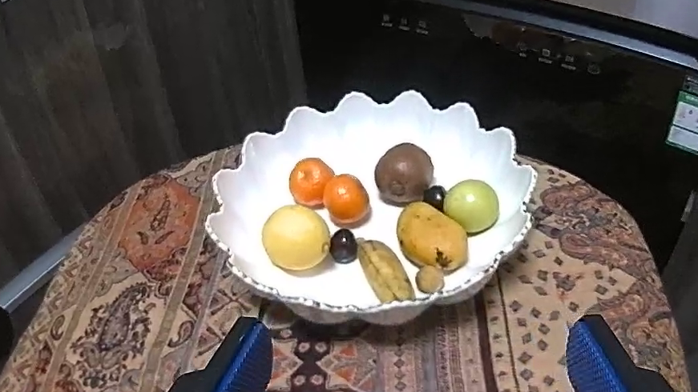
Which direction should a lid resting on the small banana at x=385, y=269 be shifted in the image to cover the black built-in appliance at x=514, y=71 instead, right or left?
right
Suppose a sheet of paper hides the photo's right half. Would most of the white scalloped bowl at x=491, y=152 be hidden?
yes
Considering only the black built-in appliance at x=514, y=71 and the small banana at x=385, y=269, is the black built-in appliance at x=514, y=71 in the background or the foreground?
the background
